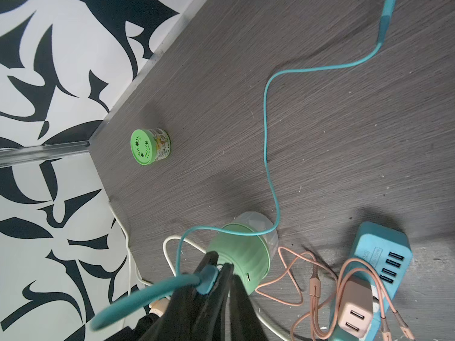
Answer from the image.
the small bright-green lidded jar at [148, 145] how wide
8.4 cm
Which is further off, the mint green grinder at [240, 255] or the small bright-green lidded jar at [148, 145]?
The small bright-green lidded jar
How far from the camera would you say the blue power strip at [380, 252] is?
23.5 cm
